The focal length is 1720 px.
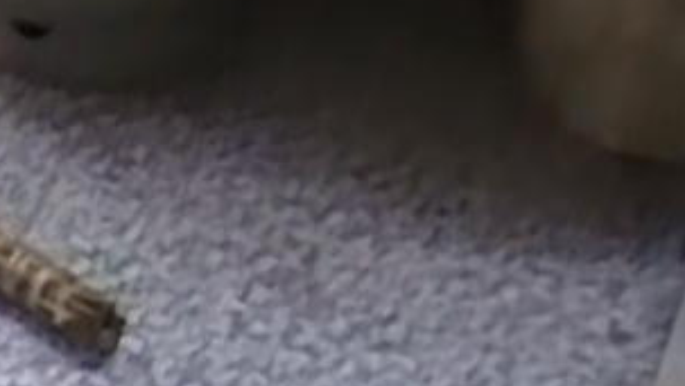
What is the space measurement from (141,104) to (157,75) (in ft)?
0.119

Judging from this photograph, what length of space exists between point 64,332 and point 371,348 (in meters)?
0.200

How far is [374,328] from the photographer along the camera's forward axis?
45.09 inches

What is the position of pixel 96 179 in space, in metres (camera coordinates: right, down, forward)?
(-0.184, -0.010, 1.278)

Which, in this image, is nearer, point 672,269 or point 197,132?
point 672,269

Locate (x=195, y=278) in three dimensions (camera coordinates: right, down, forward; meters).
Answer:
(-0.100, 0.059, 1.178)

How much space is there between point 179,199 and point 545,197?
0.272m

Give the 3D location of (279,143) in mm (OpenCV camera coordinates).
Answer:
(-48, -38, 1320)

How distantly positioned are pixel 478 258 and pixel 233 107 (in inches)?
10.32

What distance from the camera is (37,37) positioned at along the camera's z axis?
1.403 m

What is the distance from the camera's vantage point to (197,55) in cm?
140.2

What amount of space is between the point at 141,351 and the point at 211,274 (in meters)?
0.094

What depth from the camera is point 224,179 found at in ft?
4.254

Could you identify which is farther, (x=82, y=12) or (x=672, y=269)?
(x=82, y=12)

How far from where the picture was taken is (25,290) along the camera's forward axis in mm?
1106

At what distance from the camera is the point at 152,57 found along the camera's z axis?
1400 mm

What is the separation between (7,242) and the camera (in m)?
1.140

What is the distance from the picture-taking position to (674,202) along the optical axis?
4.076ft

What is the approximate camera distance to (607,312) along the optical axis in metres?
1.188

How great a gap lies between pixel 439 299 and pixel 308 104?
30.3 centimetres
